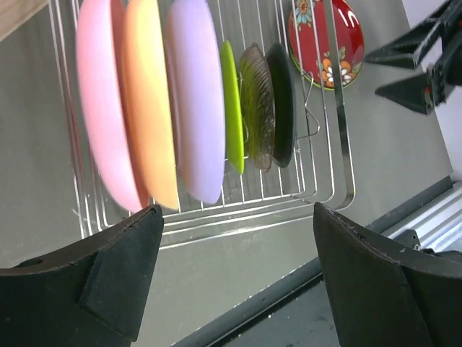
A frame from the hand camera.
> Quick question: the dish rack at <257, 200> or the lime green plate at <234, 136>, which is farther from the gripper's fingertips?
the dish rack
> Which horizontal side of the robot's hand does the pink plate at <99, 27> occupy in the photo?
left
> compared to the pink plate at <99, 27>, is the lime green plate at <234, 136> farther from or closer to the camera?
farther
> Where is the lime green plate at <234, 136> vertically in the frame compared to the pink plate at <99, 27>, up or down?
down
